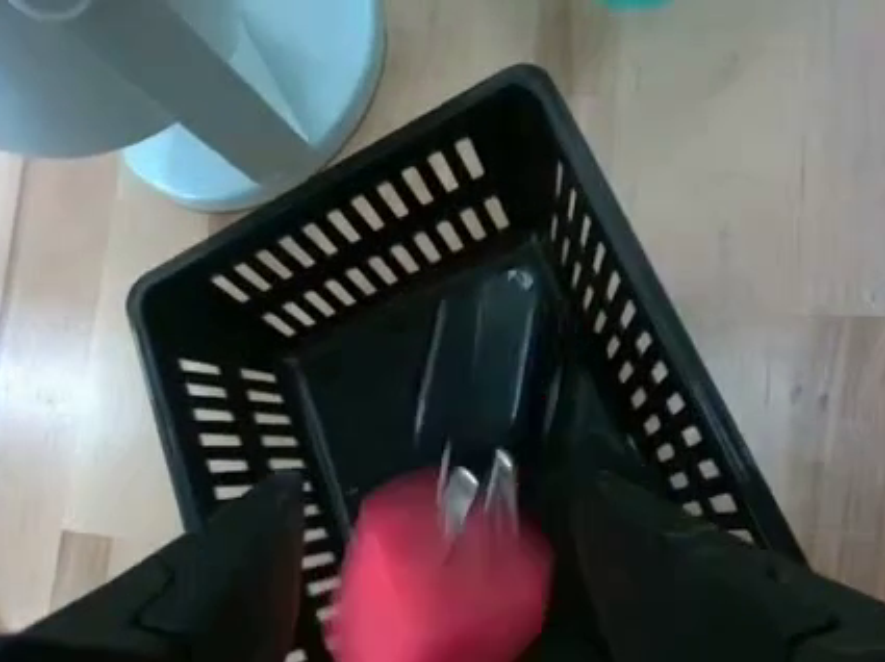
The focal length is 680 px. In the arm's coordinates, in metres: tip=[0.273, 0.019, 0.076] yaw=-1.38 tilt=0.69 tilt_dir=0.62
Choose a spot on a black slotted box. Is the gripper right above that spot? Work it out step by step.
Black slotted box: pixel (284, 319)
Spot straight below the gripper: (512, 523)
Gap right in the picture ≈ -0.052 m
Gap up in the picture ≈ 0.053 m
Picture right, in the arm's axes = (cos(yaw), sin(yaw)) = (cos(-1.38), sin(-1.38)) = (0.190, -0.982)
Picture up, in the arm's axes = (-sin(yaw), cos(yaw)) = (0.982, 0.190)
Move = gap right · picture right + gap up · picture up = -0.052 · (0.190, -0.982) + 0.053 · (0.982, 0.190) = (0.042, 0.061) m
Goal = tip + move = (0.273, 0.019) + (0.042, 0.061) = (0.315, 0.080) m
Distance to move = √(0.042² + 0.061²) = 0.074 m
Lined up (within 0.02 m)? 0.074 ≥ 0.02, so no
